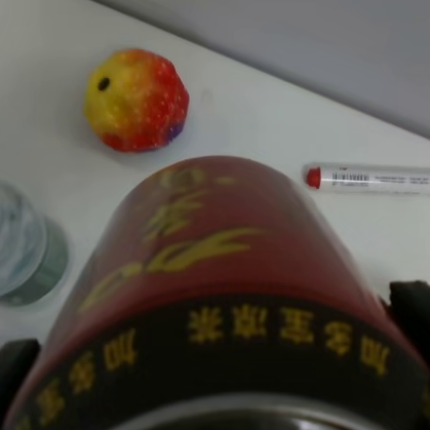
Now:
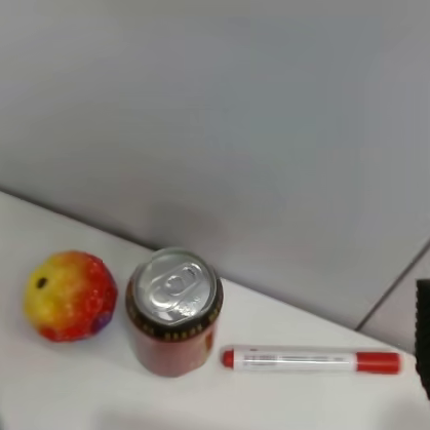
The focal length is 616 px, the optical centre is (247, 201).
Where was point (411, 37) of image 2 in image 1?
out of view
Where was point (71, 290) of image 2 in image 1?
[139, 93]
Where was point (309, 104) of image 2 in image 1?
out of view
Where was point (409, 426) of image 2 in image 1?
out of view
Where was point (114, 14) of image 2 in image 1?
out of view
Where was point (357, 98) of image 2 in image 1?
out of view
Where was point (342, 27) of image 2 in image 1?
out of view
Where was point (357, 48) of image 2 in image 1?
out of view
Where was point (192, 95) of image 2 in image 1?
out of view
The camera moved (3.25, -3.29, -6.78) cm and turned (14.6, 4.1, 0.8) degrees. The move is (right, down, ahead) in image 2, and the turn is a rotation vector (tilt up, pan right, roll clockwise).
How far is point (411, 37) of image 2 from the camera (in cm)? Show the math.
In image 1: out of view, so can't triangulate
Depth ≈ 27.1 cm
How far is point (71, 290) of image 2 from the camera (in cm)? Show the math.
In image 1: (139, 93)
Lens distortion: small
With the camera's turn undone = (139, 93) rotated by (-14.6, -4.1, -0.8) degrees = (94, 253)
Disparity in y = 253 - 290 = -37 px
Pixels from centre = 253 - 201 = 52 px
Depth = (focal length * move down - pixels from centre * move ahead) / disparity = (616 * (-3.29) - 52 * (-6.78)) / (-37) = (-2026.64 - (-352.56)) / (-37) = -1674.08 / (-37) = 45.2 cm
